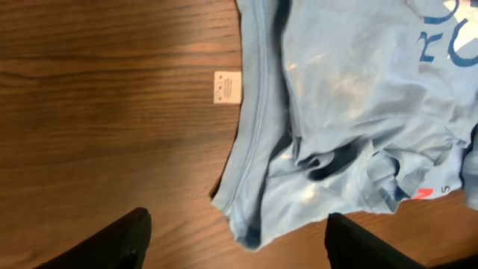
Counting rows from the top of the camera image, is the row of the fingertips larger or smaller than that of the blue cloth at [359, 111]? The row number is larger for the fingertips.
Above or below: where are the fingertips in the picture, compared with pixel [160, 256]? The fingertips appear above pixel [160, 256] in the picture.
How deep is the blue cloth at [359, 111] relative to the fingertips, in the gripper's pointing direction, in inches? 6.1 inches.
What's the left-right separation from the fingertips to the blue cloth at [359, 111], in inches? Roughly 4.7 inches right.
